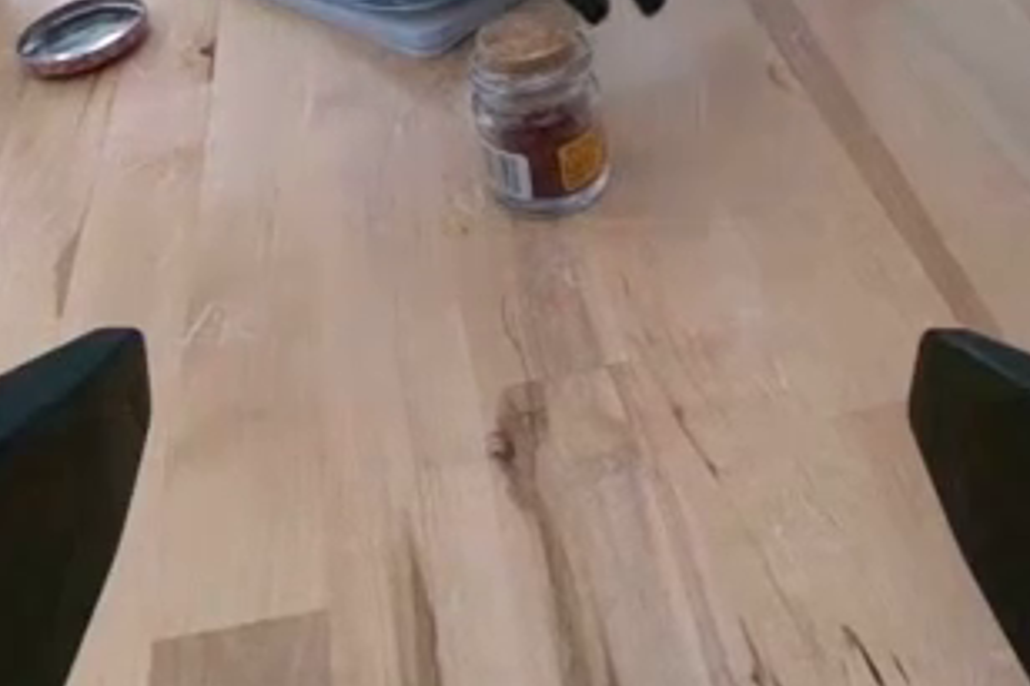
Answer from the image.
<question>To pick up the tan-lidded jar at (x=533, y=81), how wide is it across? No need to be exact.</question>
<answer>4 cm</answer>
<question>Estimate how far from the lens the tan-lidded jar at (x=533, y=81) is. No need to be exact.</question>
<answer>33 cm</answer>
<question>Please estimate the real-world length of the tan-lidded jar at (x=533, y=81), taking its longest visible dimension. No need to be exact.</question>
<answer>6 cm</answer>
